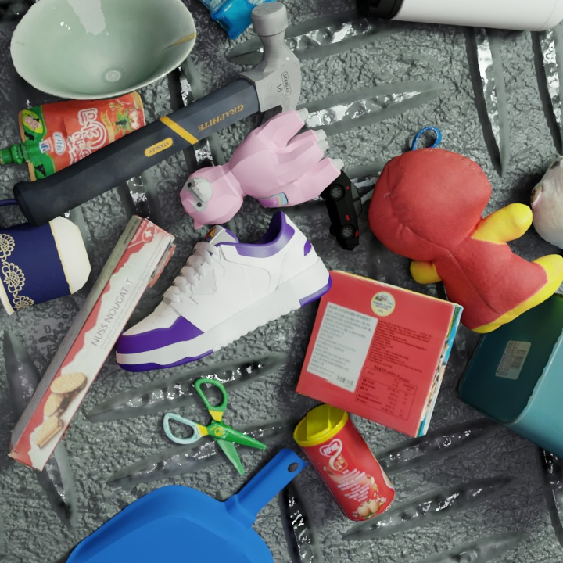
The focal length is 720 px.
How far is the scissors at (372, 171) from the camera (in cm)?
80.9
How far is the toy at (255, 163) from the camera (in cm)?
73.1
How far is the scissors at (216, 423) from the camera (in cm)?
81.1
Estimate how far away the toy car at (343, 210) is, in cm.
78.6
